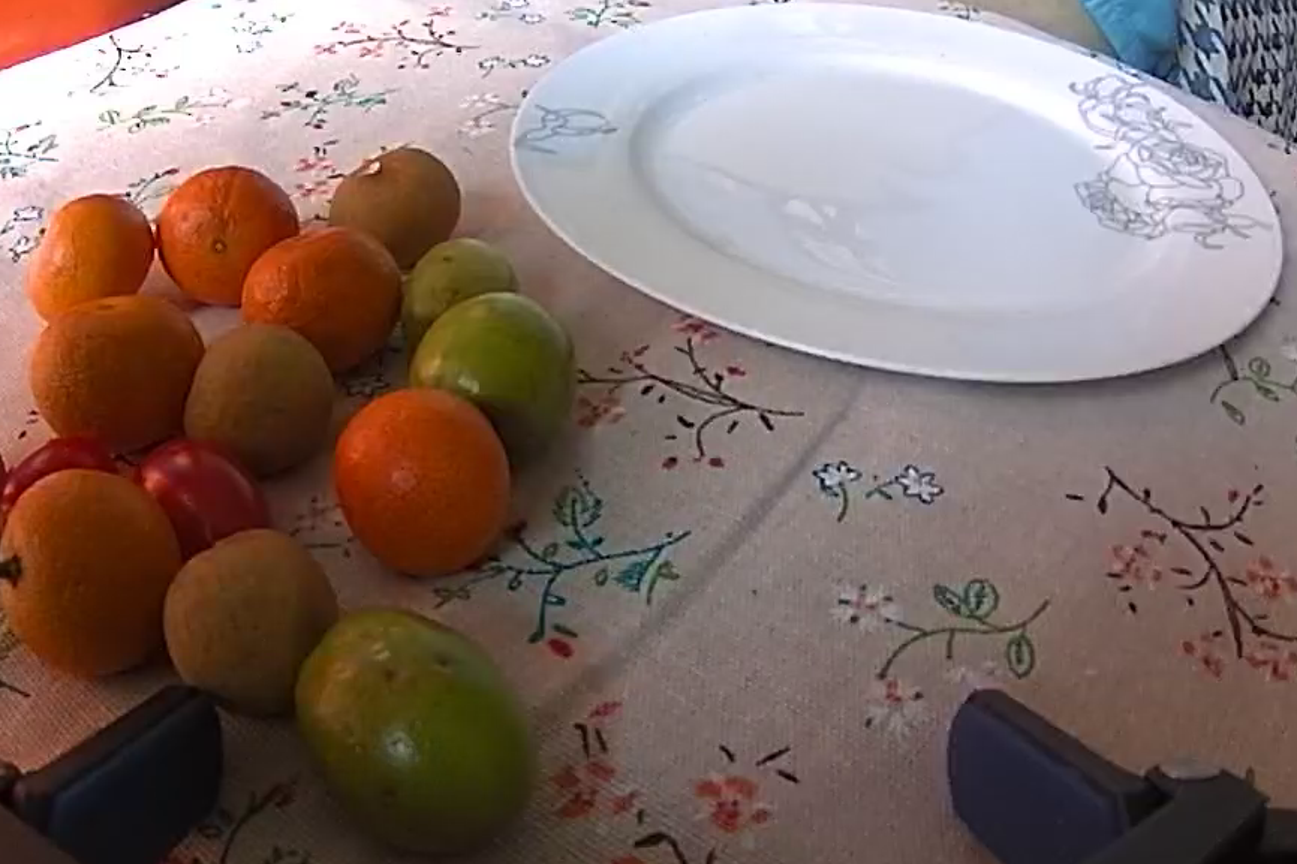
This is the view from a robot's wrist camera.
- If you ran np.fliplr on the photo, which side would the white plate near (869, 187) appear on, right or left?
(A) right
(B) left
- B
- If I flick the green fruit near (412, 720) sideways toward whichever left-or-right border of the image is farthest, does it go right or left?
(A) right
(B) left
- A
